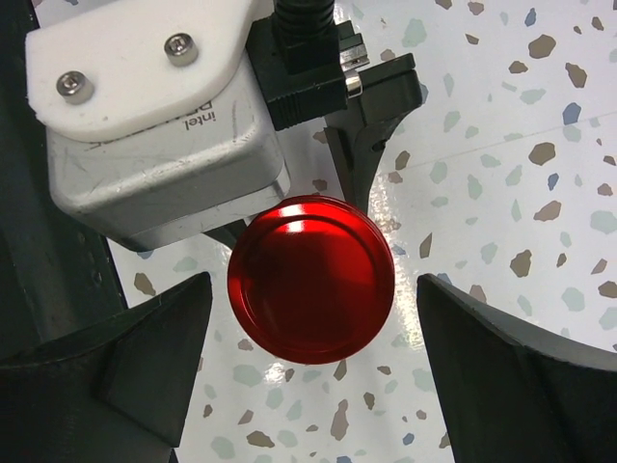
How wide is the red lid near [311, 270], for grasping purposes? Measure in centimetres. Roughly is fine. Spell it out.

Six centimetres.

